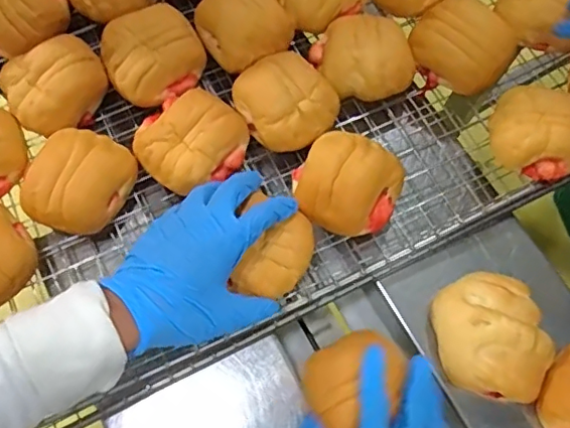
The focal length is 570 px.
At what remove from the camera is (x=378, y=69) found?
528mm

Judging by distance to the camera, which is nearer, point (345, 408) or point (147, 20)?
point (345, 408)

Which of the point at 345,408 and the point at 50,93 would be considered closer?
the point at 345,408

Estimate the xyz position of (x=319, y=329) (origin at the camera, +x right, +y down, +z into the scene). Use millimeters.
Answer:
(33, 109, 539)

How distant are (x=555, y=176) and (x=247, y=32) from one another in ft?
1.005

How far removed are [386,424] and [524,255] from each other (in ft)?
0.724

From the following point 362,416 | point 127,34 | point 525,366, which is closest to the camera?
point 362,416

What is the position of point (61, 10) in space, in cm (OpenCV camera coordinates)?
(-21.7, -19.8, 54.9)

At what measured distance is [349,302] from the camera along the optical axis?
0.547 meters

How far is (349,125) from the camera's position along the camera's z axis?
0.546 meters

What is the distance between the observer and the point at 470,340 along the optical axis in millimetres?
465

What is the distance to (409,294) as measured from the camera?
0.512 meters

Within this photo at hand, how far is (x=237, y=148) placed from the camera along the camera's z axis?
510 millimetres

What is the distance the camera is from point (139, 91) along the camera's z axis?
51.9 cm

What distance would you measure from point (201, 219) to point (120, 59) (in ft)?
0.630

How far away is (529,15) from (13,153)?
49.8 centimetres

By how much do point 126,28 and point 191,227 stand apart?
0.711 feet

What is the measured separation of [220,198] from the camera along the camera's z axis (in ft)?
1.446

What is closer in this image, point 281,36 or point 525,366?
point 525,366

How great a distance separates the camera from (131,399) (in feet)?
1.493

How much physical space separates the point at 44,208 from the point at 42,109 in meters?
0.099

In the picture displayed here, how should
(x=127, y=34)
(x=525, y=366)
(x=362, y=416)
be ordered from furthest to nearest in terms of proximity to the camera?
(x=127, y=34) > (x=525, y=366) > (x=362, y=416)

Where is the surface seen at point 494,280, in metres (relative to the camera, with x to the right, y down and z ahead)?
(0.181, 0.057, 0.496)
